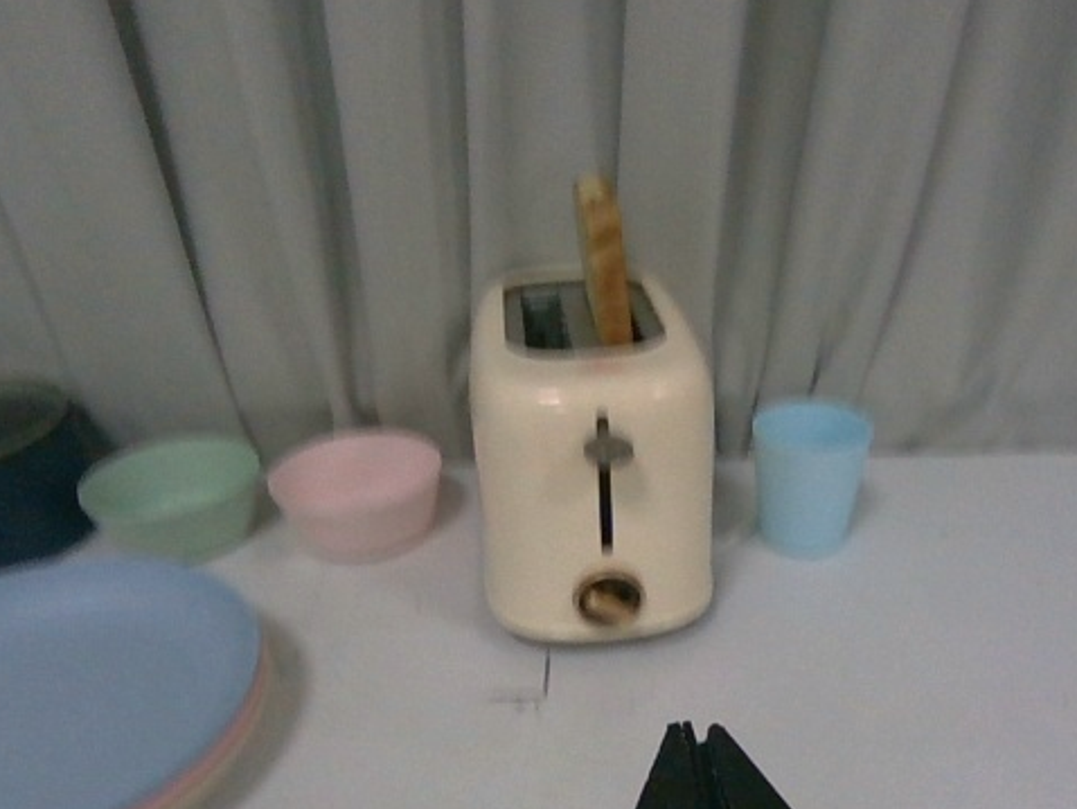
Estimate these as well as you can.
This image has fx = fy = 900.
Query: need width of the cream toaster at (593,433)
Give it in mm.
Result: 124 millimetres.
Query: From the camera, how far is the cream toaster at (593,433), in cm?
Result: 44.2 centimetres.
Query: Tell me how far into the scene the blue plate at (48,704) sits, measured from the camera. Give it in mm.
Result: 475 millimetres.
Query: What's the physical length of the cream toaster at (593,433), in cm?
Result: 19.1 centimetres.
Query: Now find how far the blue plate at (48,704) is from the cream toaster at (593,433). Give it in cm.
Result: 32.4 centimetres.
